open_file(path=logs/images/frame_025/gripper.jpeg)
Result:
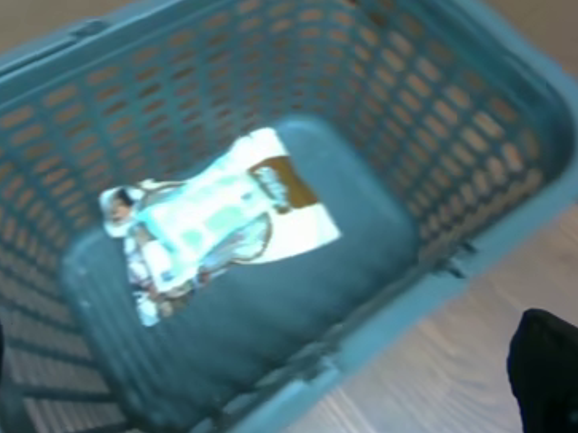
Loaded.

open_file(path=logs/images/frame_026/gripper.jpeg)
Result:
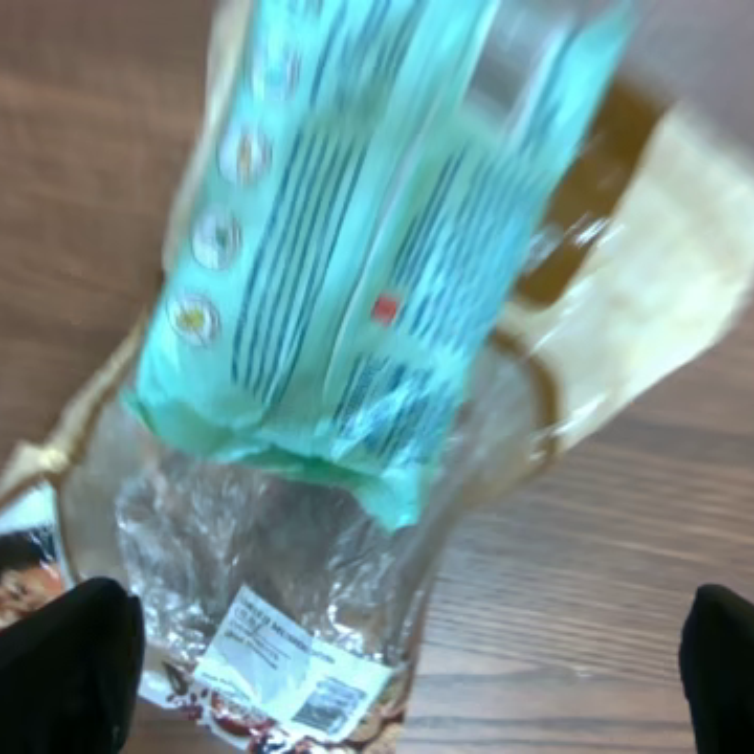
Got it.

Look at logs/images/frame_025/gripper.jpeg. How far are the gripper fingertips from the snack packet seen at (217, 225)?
It's 42.1 cm.

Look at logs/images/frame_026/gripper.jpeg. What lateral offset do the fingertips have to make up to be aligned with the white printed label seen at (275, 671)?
3.4 cm left.

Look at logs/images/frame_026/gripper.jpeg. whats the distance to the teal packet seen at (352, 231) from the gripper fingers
I'd put it at 8.1 cm.

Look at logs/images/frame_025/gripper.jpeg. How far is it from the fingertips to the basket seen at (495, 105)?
38.3 cm.

